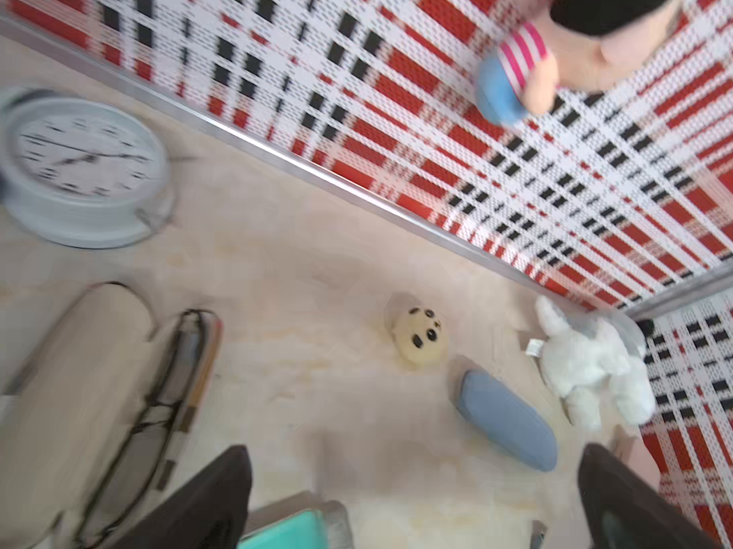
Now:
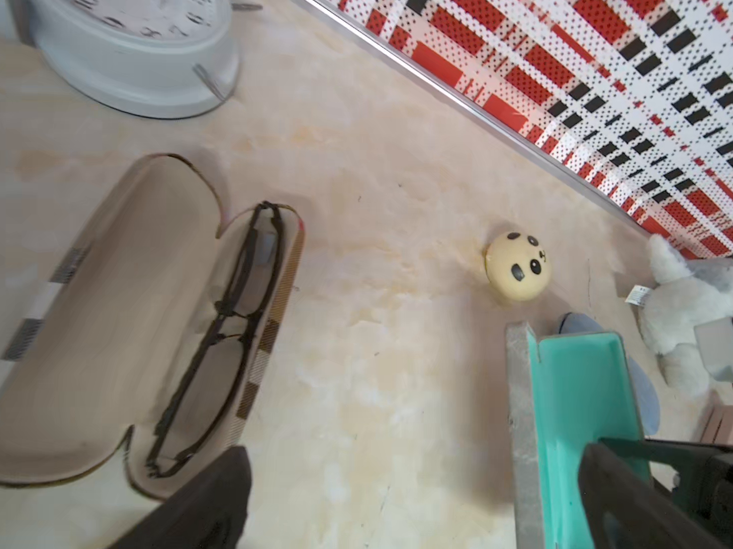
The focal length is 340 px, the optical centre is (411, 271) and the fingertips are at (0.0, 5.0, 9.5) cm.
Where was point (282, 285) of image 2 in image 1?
[202, 375]
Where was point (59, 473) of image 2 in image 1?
out of view
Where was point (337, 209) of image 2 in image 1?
[258, 305]
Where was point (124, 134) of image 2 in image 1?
[72, 265]
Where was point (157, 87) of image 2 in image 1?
[102, 227]
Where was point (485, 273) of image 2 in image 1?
[393, 344]
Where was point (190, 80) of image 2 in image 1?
[130, 220]
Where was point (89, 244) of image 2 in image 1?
[39, 361]
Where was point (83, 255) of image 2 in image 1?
[32, 371]
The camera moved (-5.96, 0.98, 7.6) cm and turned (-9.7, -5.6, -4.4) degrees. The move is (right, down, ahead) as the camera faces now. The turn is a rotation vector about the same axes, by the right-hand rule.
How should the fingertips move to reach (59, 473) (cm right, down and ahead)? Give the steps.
Match in image 1: out of view, so can't triangulate
Depth ≈ 15.2 cm
Right of the camera ≈ -15.9 cm
Down from the camera ≈ 8.5 cm
Offset = (right, down, depth) − fingertips = (-15.9, 8.5, 15.2) − (0.0, 5.0, 9.5) = (-15.9, 3.5, 5.7) cm
Between the fingers? no
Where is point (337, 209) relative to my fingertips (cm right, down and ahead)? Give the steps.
Match in image 1: (258, 305)
Lens distortion: small
Corrected for the turn = (258, 305) rotated by (9.7, 5.6, 4.4) degrees = (297, 237)
Parallax in x = 297 − 337 = -40 px
Pixels from centre = 297 − 411 = -114 px
Depth = (focal length × move right − pixels from centre × move ahead) ÷ parallax = (340 × (-5.96) − (-114) × 7.6) ÷ (-40) = (-2026.4 − (-866.4)) ÷ (-40) = -1160 ÷ (-40) = 29.0 cm
Right of the camera ≈ -6.4 cm
Down from the camera ≈ -4.9 cm
Offset = (right, down, depth) − fingertips = (-6.4, -4.9, 29.0) − (0.0, 5.0, 9.5) = (-6.4, -9.9, 19.5) cm
Between the fingers? no
